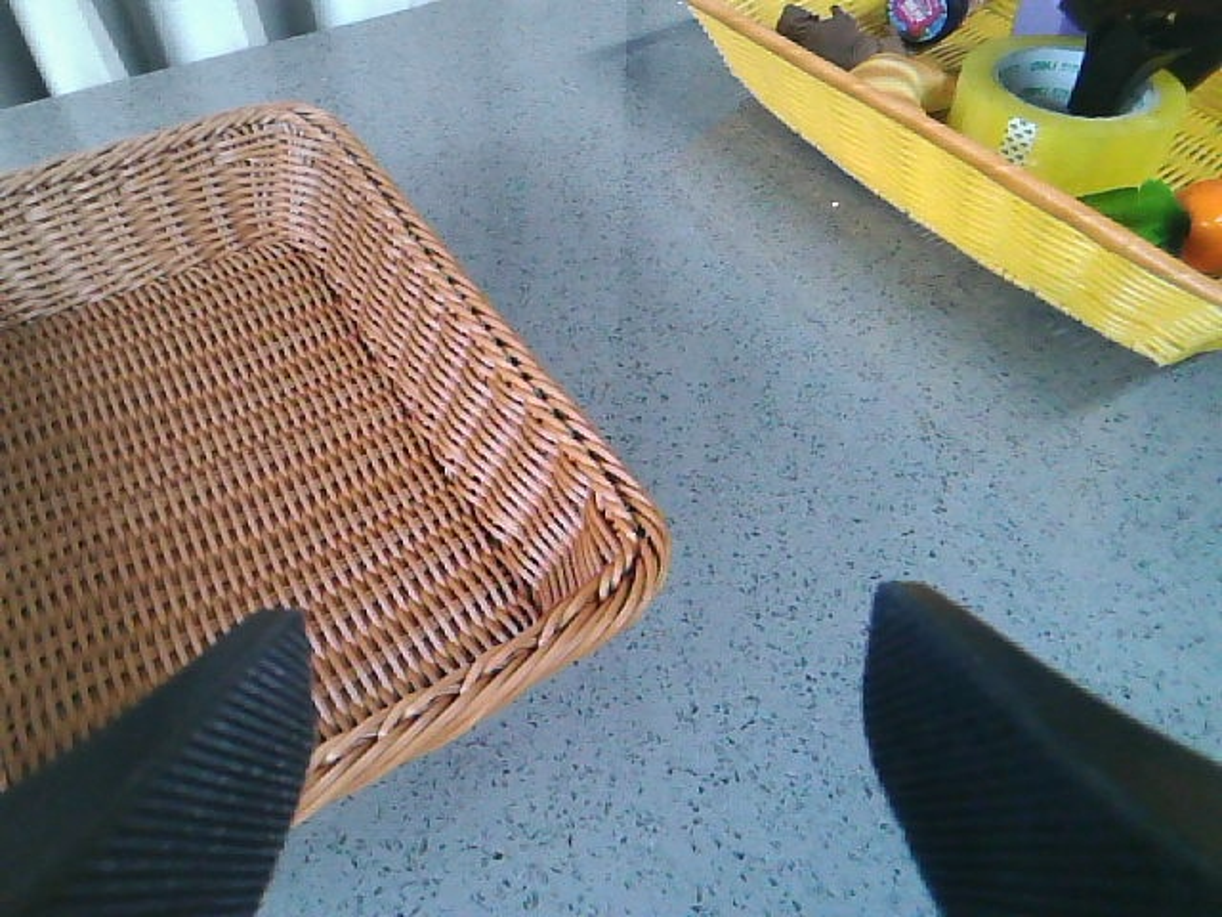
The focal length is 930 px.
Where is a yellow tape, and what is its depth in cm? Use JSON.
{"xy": [1016, 81], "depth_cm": 49.6}
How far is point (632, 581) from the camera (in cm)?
27.2
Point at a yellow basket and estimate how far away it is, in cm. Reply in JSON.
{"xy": [986, 205], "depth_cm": 41.7}
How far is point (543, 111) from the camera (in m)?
0.575
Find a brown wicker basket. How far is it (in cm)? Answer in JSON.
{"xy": [270, 402], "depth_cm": 39.6}
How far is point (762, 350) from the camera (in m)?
0.428
